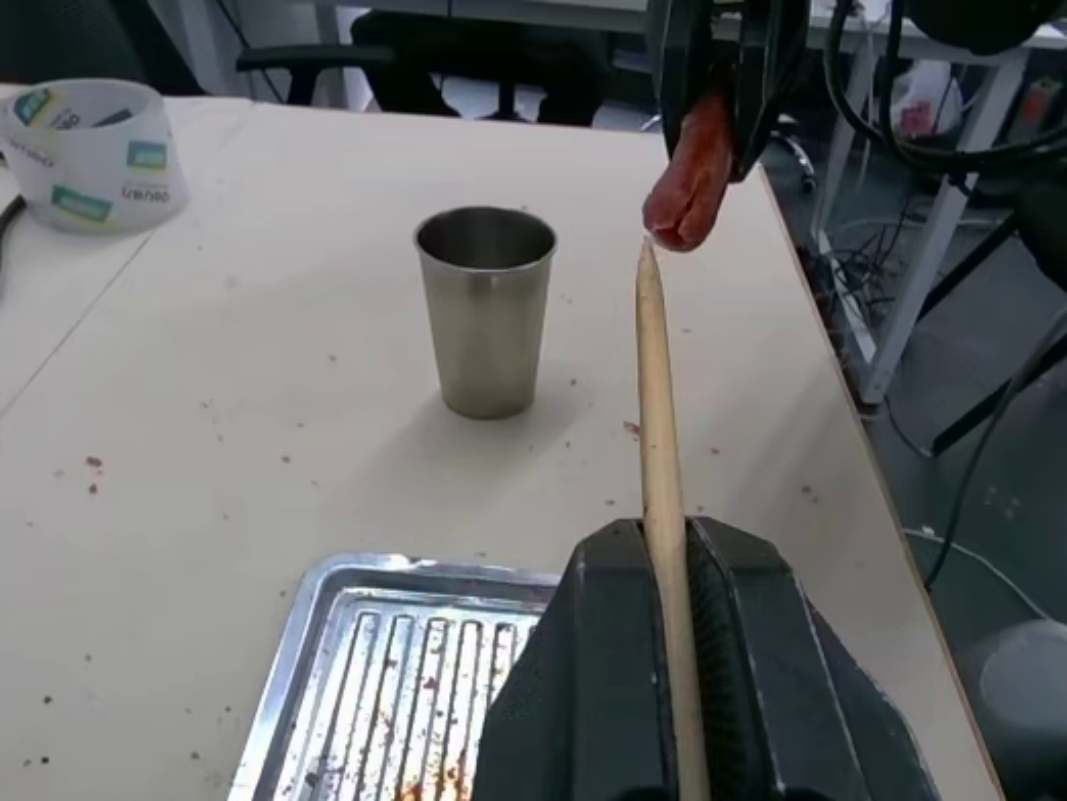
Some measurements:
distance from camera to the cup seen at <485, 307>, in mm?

around 343mm

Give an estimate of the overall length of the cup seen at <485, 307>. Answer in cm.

around 9.7cm

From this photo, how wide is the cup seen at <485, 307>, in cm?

around 5.1cm

